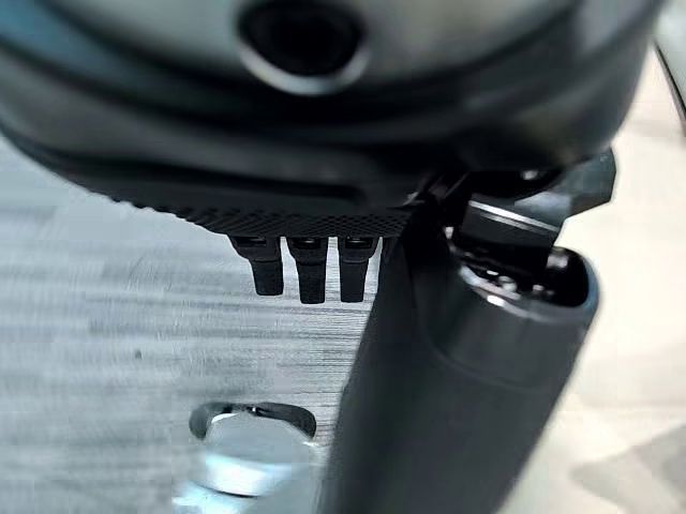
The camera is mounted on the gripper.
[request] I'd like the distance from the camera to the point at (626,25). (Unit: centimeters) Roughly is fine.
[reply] ~6 centimeters
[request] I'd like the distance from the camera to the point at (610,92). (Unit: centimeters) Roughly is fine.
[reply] ~6 centimeters
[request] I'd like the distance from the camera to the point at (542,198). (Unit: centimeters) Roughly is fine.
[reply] ~6 centimeters
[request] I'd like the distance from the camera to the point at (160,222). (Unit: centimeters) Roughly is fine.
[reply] ~60 centimeters
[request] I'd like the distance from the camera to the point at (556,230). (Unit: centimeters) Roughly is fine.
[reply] ~6 centimeters
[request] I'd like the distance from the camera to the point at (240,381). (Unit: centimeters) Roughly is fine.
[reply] ~56 centimeters
